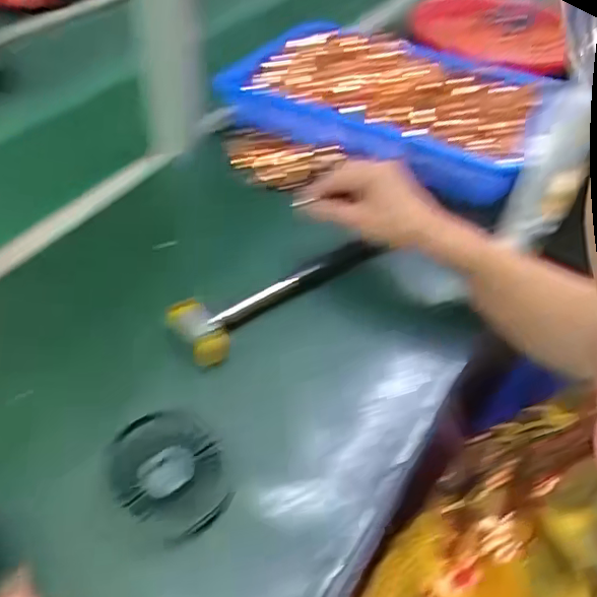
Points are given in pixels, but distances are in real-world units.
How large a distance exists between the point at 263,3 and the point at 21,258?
89.0cm

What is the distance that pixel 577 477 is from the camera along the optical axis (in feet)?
0.797

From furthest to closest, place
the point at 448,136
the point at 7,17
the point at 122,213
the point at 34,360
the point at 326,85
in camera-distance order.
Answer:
the point at 7,17 > the point at 326,85 > the point at 448,136 > the point at 122,213 > the point at 34,360

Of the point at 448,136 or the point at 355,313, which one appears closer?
the point at 355,313

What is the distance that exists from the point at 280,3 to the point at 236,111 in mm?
645

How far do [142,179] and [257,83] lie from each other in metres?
0.217

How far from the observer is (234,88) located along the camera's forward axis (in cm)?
74.1

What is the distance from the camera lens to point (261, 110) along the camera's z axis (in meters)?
0.730

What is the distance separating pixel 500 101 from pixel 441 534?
624 millimetres

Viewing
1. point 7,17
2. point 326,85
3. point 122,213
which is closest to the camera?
point 122,213

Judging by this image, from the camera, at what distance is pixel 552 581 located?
211 millimetres

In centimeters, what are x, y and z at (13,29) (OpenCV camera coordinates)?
(-47.4, -44.7, 97.6)

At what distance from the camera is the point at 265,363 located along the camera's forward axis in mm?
540

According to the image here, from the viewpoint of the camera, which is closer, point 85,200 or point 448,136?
point 85,200

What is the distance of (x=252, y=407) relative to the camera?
540 millimetres

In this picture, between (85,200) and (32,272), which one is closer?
(32,272)

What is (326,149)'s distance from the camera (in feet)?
2.273

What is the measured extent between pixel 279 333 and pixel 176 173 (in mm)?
253

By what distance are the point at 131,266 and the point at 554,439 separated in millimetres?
437

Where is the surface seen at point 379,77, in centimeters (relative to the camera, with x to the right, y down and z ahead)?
(10.8, -29.7, 78.8)

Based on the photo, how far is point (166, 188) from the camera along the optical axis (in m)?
0.652

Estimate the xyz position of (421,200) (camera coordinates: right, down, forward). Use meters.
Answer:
(0.107, -0.085, 0.511)

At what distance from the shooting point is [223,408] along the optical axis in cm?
53.1
